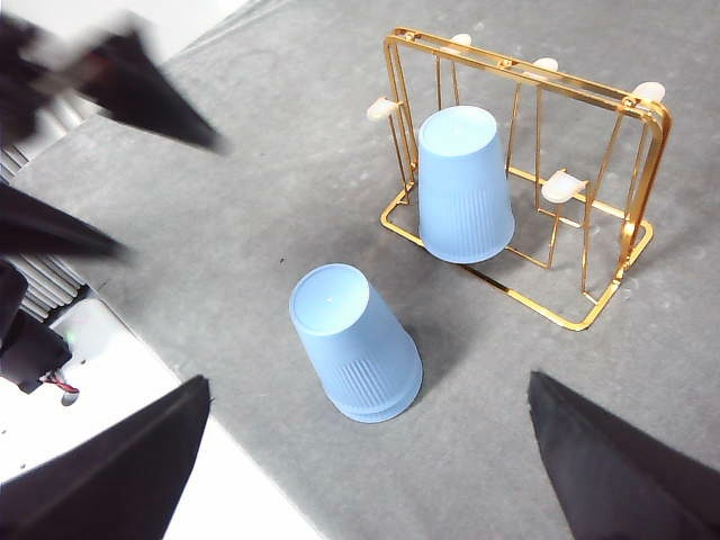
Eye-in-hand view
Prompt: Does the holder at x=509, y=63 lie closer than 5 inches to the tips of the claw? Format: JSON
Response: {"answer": false}

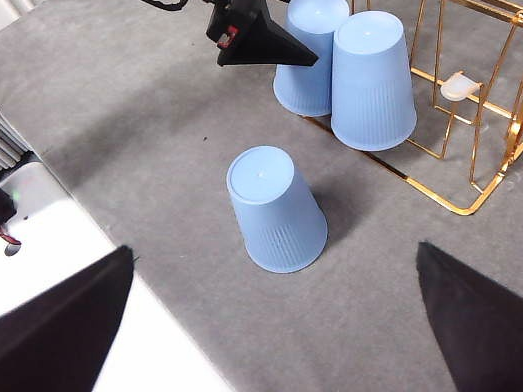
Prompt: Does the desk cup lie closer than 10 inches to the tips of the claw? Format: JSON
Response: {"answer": true}

